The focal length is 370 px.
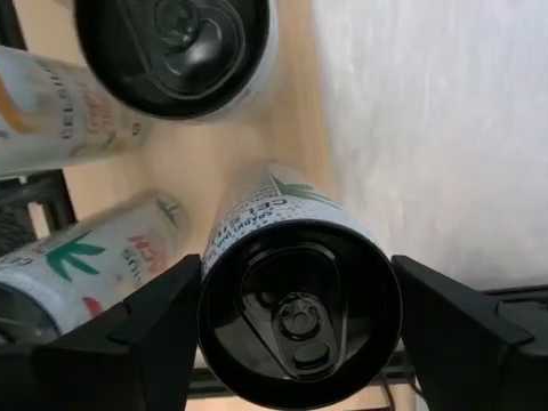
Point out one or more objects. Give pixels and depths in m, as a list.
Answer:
- can [297, 299]: 0.088 m

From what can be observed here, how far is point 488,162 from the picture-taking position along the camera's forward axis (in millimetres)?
269

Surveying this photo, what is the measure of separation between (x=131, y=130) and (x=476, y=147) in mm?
238

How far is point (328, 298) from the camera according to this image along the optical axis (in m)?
0.093

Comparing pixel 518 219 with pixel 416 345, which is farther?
pixel 518 219

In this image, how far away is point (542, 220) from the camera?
27.3cm

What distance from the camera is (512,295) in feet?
0.924

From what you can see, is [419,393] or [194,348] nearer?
[194,348]

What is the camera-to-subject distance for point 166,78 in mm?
104

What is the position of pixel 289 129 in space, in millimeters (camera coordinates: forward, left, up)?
(244, -10, 50)

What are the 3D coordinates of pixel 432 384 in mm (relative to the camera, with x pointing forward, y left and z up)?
(85, -36, -41)

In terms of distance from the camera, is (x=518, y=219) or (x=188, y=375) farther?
(x=518, y=219)

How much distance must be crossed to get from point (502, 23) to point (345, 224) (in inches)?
9.65

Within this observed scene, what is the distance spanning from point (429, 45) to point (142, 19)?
22.4 centimetres

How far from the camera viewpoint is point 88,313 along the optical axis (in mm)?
140

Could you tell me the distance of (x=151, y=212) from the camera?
227mm

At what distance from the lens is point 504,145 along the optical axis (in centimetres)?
26.6

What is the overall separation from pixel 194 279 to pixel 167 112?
4.8 cm
